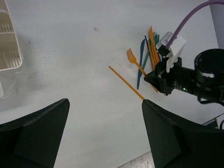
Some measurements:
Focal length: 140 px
Prompt: Tell me how far into the scene the spot at (191, 88) sits, measured from the camera. Give it in centimeters. Answer in JSON.
Response: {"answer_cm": 29.7}

Prompt: What is the depth value of the spot at (17, 21) in centimeters? Answer in JSON.
Response: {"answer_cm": 34.7}

Prompt: Say the depth of the white containers near (9, 45). Give it in centimeters. Answer in JSON.
Response: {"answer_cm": 30.1}

Prompt: Of the spot at (48, 160) and the spot at (205, 86), is the latter farther from the camera? Answer in JSON.
Response: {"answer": true}

Prompt: The spot at (22, 47) and the spot at (123, 104): how much farther off is the second one in centimeters? Answer in JSON.
Response: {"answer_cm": 9.8}

Prompt: Compute the depth of the spot at (27, 145) in camera coordinates. Give it in centimeters. Answer in JSON.
Response: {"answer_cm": 7.7}

